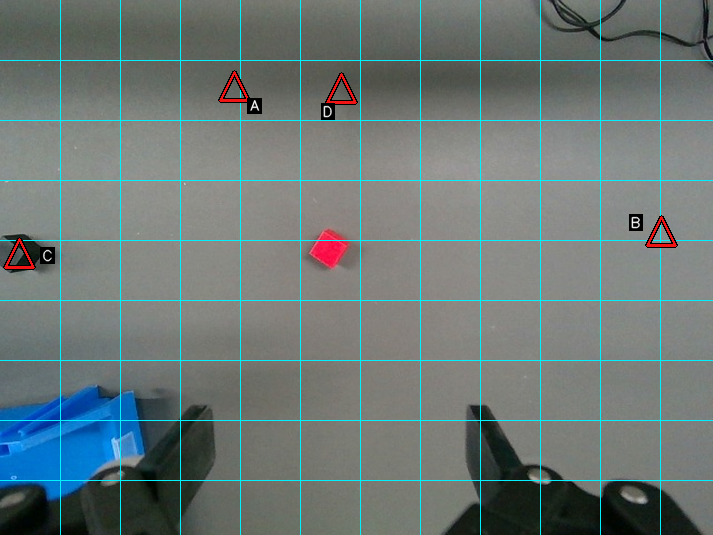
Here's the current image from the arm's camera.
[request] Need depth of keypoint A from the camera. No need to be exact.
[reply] Around 55 cm.
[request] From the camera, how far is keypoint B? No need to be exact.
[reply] Around 58 cm.
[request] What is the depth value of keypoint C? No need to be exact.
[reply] Around 55 cm.
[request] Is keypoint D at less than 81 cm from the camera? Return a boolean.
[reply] True
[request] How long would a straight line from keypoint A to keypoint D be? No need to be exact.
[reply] Around 14 cm.
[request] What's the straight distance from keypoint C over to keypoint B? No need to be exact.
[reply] Around 84 cm.
